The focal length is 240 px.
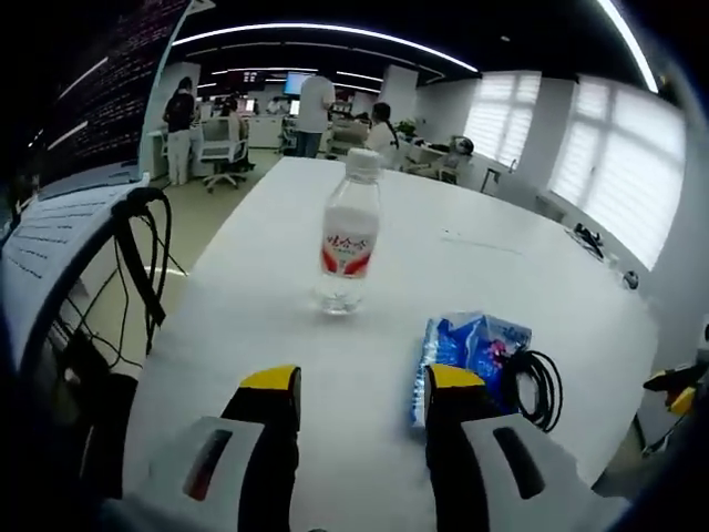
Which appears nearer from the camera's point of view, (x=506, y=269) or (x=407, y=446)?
(x=407, y=446)

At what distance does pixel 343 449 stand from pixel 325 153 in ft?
10.50

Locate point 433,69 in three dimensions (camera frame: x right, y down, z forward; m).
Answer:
(1.734, -4.733, 4.030)

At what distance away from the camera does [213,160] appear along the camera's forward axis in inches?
86.07

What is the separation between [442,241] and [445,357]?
0.33 m

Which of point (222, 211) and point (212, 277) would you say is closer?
point (212, 277)

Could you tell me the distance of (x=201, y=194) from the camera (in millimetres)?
2206

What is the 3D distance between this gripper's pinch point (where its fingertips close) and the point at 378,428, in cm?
10.3

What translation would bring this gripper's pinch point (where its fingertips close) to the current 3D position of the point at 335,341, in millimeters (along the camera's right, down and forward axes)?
(-26, 31, 113)

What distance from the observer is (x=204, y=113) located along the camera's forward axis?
219.3cm

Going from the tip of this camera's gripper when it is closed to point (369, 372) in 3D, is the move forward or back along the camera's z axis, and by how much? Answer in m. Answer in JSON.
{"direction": "forward", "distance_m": 0.090}

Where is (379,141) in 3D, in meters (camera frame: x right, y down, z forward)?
(0.222, -1.601, 2.761)

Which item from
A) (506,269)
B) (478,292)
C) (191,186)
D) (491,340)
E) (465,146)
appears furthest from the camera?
(465,146)

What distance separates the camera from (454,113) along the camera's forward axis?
422.0 cm

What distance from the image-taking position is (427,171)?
306.5cm

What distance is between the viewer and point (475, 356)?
208mm

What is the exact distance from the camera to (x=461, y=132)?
160.26 inches

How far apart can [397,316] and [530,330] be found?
192mm

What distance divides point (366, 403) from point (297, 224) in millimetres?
336

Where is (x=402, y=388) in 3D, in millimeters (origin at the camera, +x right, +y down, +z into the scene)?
(40, 122, 205)

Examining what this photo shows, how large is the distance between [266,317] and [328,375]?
3.79 inches

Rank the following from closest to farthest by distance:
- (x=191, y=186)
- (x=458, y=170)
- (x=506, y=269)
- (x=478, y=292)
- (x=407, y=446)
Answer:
(x=407, y=446)
(x=478, y=292)
(x=506, y=269)
(x=191, y=186)
(x=458, y=170)

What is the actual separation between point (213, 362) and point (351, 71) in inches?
278.00

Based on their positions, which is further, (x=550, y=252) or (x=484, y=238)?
(x=550, y=252)

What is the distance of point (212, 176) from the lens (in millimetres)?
2411

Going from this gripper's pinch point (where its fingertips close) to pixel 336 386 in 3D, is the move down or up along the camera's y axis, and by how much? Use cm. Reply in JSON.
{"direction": "down", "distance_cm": 6.3}

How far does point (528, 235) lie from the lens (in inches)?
28.33
